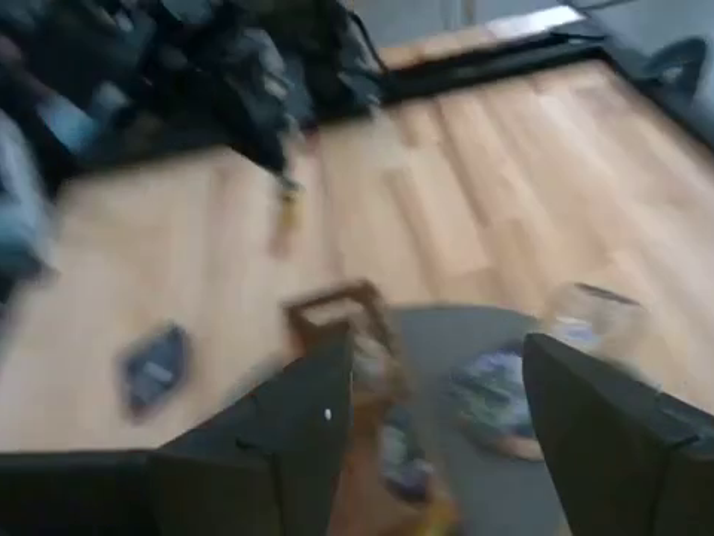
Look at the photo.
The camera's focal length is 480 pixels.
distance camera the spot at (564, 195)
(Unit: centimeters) About 46.3 centimeters from the camera.
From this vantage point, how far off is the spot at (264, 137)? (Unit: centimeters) Estimated at 29.8 centimeters.
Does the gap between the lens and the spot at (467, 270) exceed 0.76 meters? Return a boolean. False
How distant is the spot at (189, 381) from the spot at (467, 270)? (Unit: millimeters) 255 millimeters or so.
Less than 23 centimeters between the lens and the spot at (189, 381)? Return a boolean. False
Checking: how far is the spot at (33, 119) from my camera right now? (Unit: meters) The camera is 0.603 meters from the spot at (33, 119).
